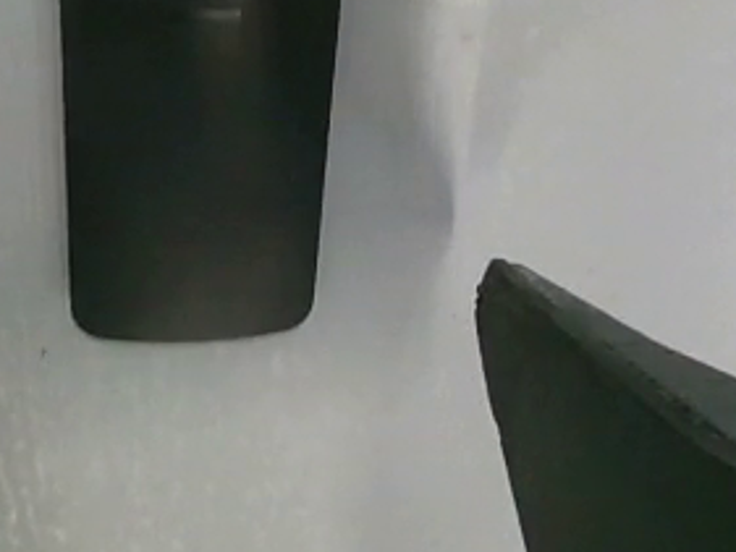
Report the depth value at the spot at pixel (x=53, y=485). Measure in cm. A rough figure will do. Digits only. 18
Could you tell me how far apart the spot at pixel (x=92, y=500) and the spot at pixel (x=226, y=11) really are? Measure in cm. A rough figure will do. Digits only. 9
Let me know the depth of the spot at pixel (x=535, y=100). Measure in cm. A rough figure will do. Digits only. 16
I'd like the distance from the camera to the spot at pixel (x=179, y=43). Measure in cm. A rough figure will do. Digits only. 13
